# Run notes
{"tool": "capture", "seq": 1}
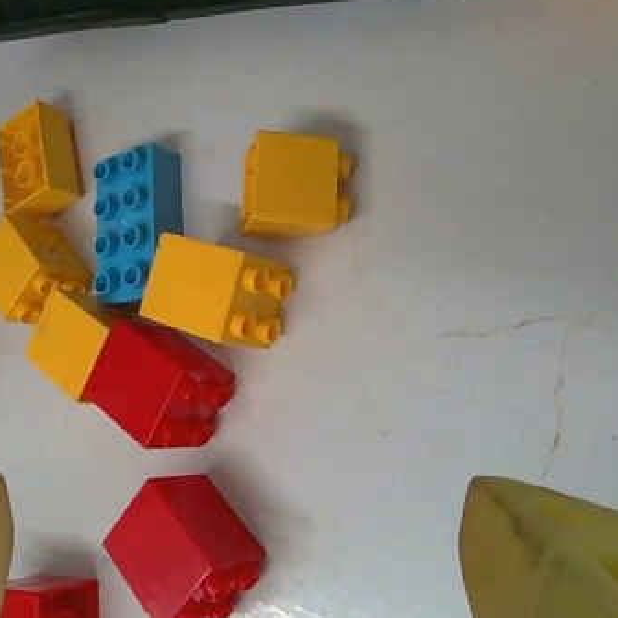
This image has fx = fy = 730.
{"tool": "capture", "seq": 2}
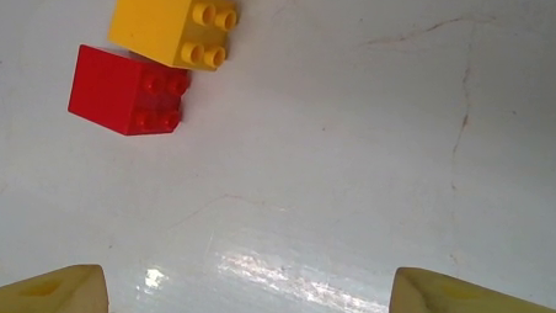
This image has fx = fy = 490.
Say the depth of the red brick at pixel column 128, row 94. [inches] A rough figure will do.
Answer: 8 in
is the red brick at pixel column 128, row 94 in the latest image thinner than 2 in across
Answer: yep
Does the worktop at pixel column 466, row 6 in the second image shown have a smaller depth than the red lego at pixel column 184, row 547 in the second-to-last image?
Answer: yep
